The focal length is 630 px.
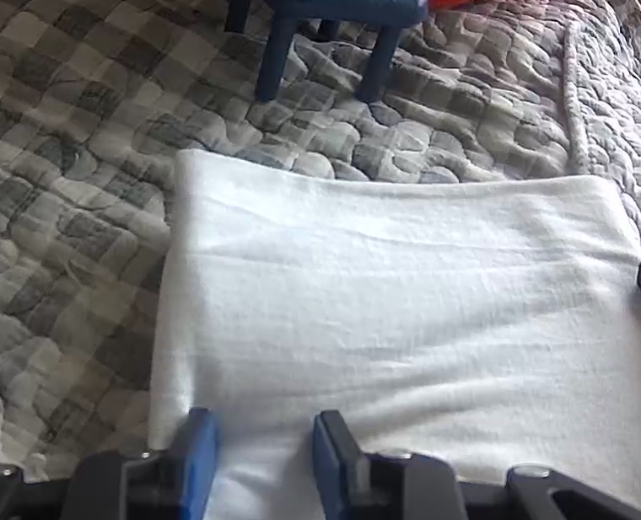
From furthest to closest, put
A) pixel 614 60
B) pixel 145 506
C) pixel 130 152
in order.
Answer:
pixel 614 60 → pixel 130 152 → pixel 145 506

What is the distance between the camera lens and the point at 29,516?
0.083 meters

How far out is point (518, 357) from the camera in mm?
182

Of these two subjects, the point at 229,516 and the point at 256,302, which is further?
the point at 256,302

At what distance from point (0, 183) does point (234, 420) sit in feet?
0.440

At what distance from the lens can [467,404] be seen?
6.67 inches

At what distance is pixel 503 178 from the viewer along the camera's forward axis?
0.278 m

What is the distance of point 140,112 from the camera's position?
244 mm

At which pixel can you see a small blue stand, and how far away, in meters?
(330, 12), 0.243 meters

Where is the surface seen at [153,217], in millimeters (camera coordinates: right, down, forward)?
(-60, -15, 221)

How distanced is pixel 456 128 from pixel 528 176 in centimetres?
4.1

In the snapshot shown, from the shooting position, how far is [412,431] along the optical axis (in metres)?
0.162

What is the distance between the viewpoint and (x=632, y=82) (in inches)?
16.46

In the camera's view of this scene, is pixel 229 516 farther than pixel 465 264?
No

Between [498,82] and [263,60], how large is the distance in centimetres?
14.8

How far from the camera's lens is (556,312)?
0.194m

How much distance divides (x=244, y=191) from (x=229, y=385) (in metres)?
0.063

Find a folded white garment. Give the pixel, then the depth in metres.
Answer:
(397, 309), 0.182 metres

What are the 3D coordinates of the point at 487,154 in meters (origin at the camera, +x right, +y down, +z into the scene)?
(0.079, -0.050, 0.288)
